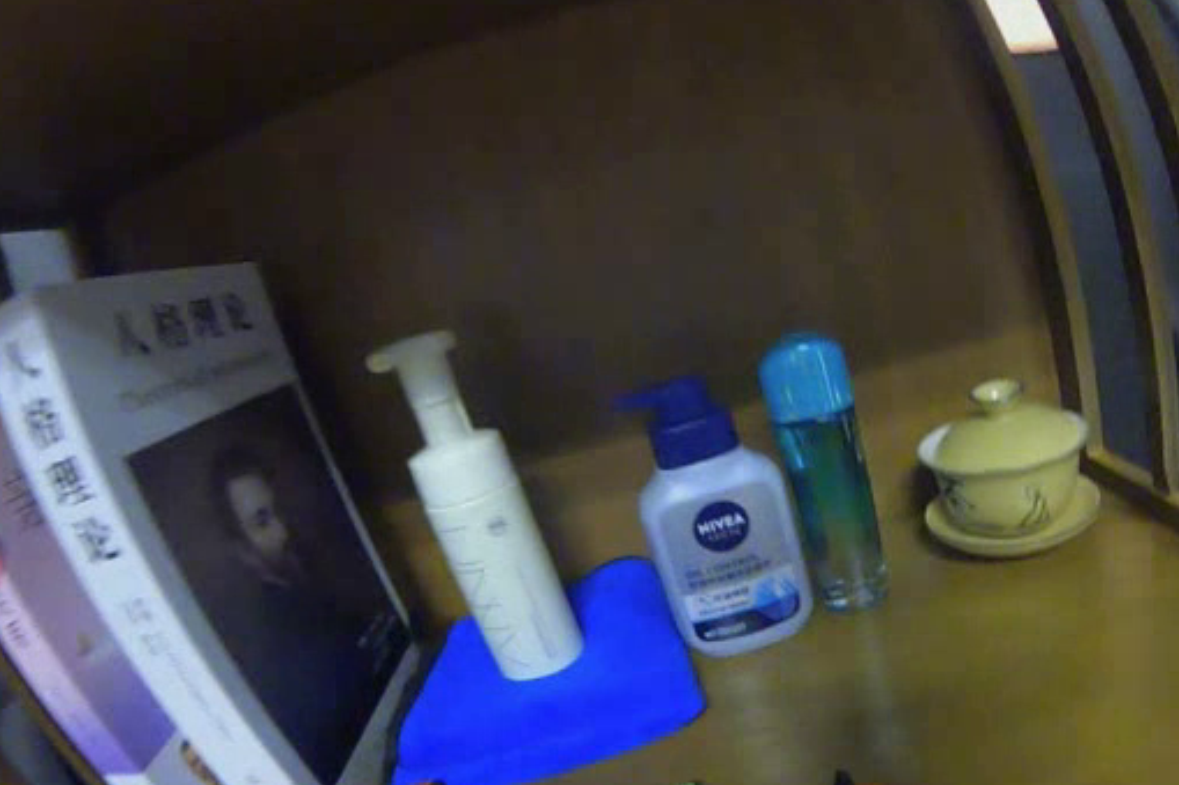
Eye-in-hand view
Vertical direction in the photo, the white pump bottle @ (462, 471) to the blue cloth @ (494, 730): down.
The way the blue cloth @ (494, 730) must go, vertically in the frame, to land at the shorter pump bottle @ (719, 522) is up.
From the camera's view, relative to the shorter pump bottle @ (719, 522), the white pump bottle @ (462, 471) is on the left.
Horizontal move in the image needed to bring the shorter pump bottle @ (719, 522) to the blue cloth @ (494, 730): left.
